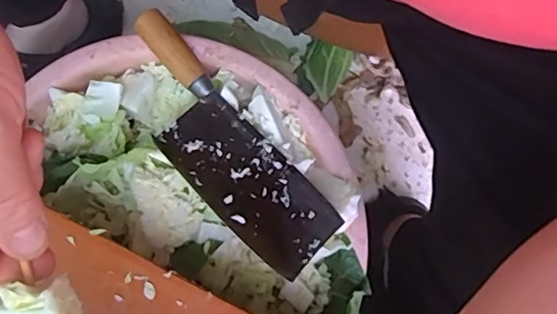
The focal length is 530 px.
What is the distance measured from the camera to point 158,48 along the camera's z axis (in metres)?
0.482

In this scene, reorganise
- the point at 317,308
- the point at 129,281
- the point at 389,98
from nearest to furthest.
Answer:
the point at 129,281, the point at 317,308, the point at 389,98

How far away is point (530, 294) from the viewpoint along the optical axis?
22.6cm

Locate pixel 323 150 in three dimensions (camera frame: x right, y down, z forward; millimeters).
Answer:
(40, -8, 533)

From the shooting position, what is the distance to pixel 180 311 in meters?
0.390

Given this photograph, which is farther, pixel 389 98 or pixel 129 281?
pixel 389 98

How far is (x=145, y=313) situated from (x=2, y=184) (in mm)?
241

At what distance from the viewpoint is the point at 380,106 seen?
0.727 meters

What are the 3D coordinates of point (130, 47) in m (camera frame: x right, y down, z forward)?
(-0.151, -0.112, 0.511)

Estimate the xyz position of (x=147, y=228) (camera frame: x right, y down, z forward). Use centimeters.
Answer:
(-11.6, 6.2, 45.3)

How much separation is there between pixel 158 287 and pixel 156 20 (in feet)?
0.817

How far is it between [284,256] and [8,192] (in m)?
0.324

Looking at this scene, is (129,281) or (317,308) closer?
(129,281)

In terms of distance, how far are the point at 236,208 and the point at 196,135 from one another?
76 millimetres

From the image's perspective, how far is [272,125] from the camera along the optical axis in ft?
1.686

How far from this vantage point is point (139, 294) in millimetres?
384

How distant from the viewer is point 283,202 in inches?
19.12

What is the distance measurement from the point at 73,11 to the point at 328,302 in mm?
429

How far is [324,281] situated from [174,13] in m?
0.397

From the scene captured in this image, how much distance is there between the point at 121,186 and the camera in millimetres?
469

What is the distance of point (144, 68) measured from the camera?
1.733 ft

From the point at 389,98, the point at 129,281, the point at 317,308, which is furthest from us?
the point at 389,98
